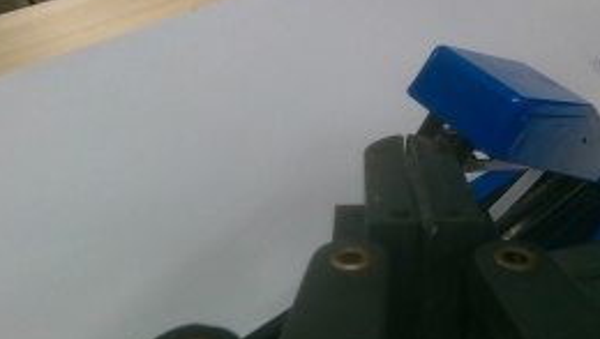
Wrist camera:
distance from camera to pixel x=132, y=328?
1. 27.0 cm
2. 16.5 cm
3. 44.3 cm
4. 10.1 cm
2.
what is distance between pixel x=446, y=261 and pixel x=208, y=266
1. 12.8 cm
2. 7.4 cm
1.
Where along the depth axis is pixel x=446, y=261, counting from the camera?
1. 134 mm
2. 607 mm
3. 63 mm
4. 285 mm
3.
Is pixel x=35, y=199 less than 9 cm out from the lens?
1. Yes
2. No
2.
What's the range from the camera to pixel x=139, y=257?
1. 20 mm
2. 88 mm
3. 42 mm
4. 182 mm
4.
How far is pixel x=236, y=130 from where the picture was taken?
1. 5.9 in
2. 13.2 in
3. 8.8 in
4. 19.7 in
3.
